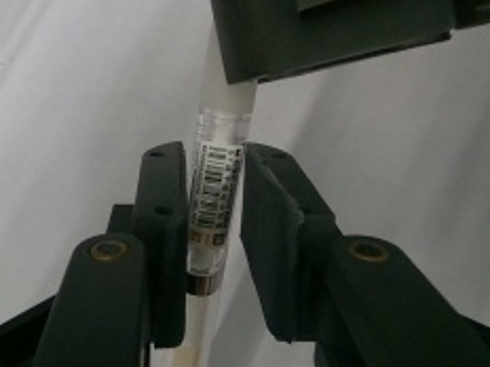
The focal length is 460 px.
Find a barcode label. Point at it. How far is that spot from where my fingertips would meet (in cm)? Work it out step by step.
Where the fingertips would meet: pixel (225, 203), depth ≈ 11.2 cm
Barcode label: pixel (218, 159), depth ≈ 8.6 cm
Ahead = object depth - fingertip depth = 8.6 - 11.2 = -2.6 cm
Right of the fingertips ≈ -0.4 cm
Down from the fingertips ≈ -1.0 cm
Total distance = √(ahead² + right² + down²) = √((-2.6)² + (-0.4)² + (-1.0)²) = 2.8 cm
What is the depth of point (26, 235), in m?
0.159
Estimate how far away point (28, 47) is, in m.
0.172
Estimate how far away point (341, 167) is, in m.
0.159
